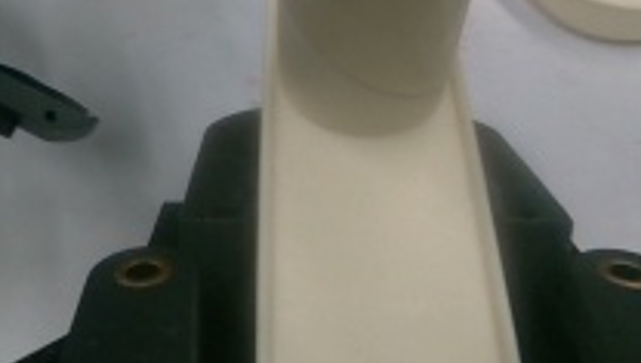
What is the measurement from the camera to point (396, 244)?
0.080 metres

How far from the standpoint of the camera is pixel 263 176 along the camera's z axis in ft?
0.280

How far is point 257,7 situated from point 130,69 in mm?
60

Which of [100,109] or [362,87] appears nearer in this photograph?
[362,87]

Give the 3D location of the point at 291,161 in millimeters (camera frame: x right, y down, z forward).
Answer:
(-4, -3, 87)

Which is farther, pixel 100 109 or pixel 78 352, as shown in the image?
pixel 100 109

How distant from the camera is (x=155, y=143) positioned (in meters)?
0.228

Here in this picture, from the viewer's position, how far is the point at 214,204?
8.4 centimetres

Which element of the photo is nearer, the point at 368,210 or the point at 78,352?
the point at 78,352

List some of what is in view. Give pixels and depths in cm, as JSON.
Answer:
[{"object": "brush", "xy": [380, 318], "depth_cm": 7.4}]

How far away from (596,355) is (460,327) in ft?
0.045

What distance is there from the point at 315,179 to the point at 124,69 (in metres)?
0.187

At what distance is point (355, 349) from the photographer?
0.236 ft

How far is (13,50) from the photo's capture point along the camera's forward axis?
10.10 inches

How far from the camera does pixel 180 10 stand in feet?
0.902

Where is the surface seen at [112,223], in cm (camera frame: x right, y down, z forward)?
(-6.5, 1.3, 20.6)

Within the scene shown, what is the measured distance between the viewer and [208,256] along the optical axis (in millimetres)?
80
